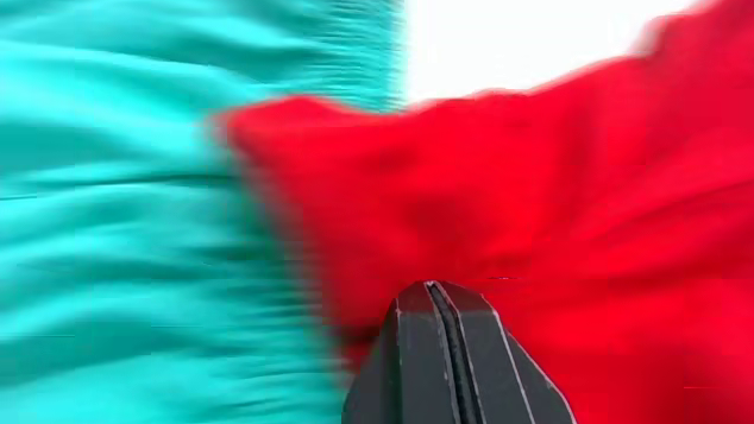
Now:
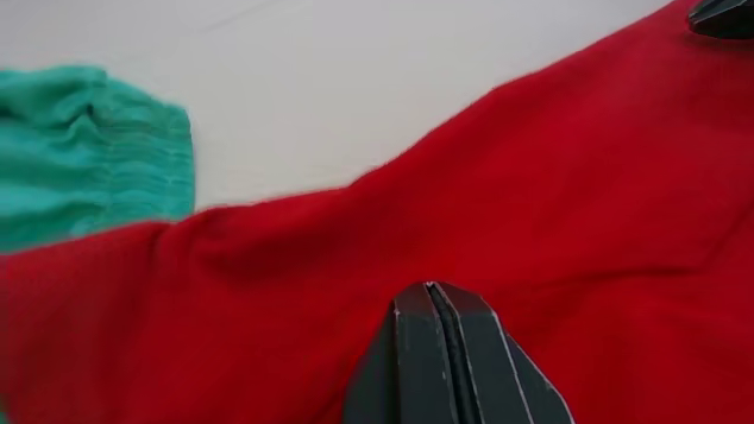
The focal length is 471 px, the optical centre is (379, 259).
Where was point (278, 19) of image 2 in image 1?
out of view
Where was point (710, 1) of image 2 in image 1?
out of view
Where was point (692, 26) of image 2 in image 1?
out of view
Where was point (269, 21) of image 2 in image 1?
out of view
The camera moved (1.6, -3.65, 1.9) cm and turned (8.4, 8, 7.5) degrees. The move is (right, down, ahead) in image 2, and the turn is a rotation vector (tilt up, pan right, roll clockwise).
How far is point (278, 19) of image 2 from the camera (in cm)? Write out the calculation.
Match in image 1: out of view, so can't triangulate
Depth by eye: about 27.5 cm
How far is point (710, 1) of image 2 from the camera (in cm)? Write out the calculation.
Match in image 1: out of view, so can't triangulate
Depth by eye: about 20.5 cm
